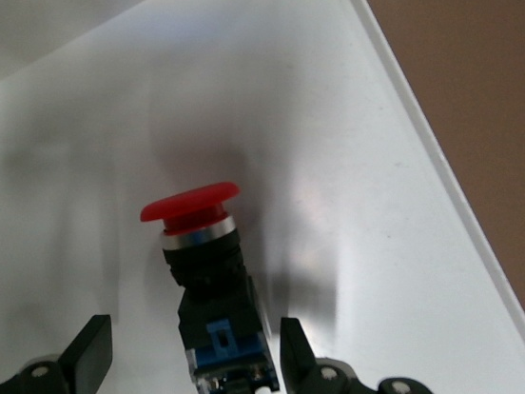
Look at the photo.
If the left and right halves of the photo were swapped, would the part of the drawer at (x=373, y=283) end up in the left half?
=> Yes
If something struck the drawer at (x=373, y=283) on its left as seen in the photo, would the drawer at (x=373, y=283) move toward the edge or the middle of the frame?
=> The edge
